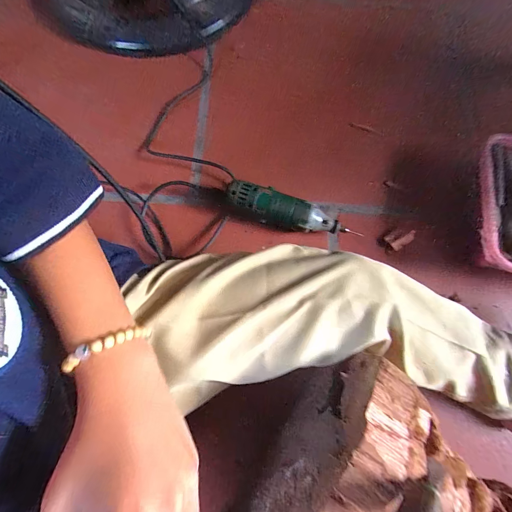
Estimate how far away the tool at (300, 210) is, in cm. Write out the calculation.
Edges: (226, 185), (361, 235)
Physical size across the line of sight ≈ 24.3 cm
Size in pixels = √((361 - 226)² + (235 - 185)²) = 144 px
Focal length ≈ 290 px
Depth = focal length · physical size / size in pixels = 290 · 24.3 / 144 = 48.9 cm
